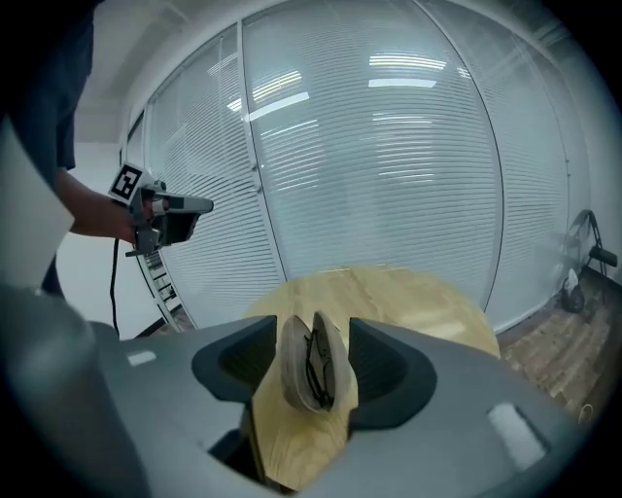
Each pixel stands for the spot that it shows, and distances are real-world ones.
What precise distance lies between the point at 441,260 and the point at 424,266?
8.7cm

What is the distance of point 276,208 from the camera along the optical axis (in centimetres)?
60.7

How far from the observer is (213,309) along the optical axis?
3.024 ft

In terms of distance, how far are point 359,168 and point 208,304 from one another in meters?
1.267

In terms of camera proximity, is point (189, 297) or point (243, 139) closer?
point (243, 139)

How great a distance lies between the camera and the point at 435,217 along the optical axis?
47.6 centimetres

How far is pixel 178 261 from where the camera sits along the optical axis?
88.1 cm

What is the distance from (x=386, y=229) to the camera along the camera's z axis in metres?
0.535

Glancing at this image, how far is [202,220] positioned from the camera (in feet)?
2.358

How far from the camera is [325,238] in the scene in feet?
1.964

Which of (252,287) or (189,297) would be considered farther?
(189,297)

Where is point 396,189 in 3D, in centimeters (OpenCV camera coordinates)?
(30.9, -21.3, 48.5)

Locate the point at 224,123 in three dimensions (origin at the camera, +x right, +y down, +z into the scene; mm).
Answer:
(-436, -612, 536)

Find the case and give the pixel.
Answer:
(310,358)

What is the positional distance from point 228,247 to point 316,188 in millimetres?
546

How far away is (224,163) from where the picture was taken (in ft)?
1.959

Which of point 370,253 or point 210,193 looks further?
point 210,193

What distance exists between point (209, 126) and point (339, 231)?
2.877ft
